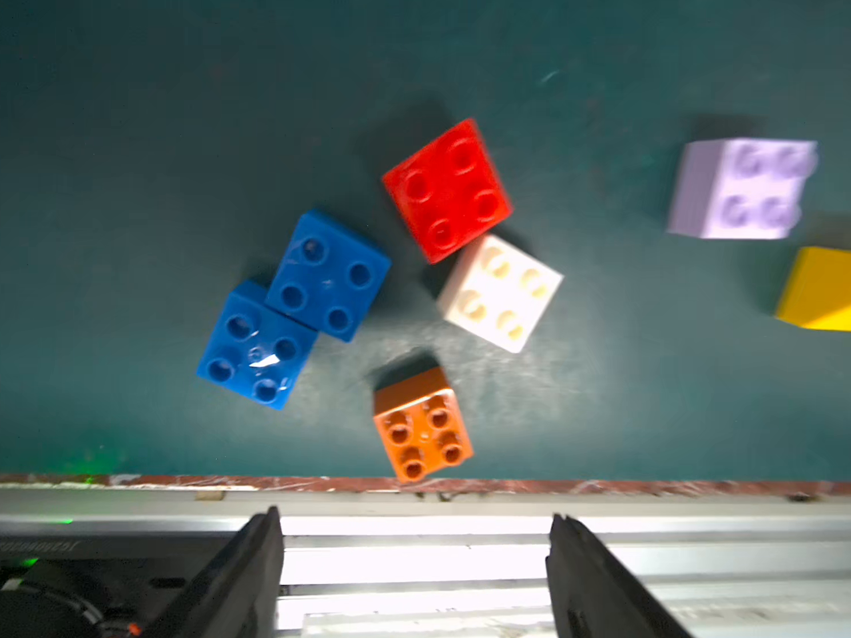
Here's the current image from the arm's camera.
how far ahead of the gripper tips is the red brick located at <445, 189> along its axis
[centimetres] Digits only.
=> 6.5
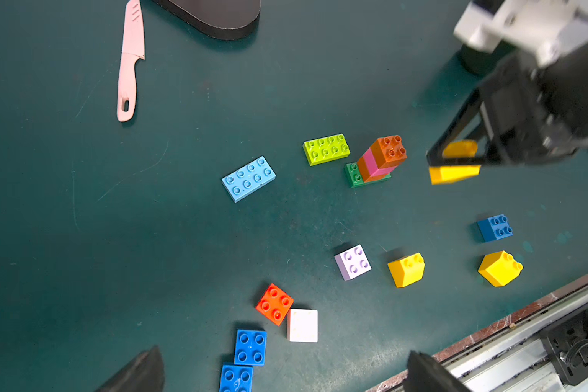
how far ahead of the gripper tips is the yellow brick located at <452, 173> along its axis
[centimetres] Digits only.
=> 18.5
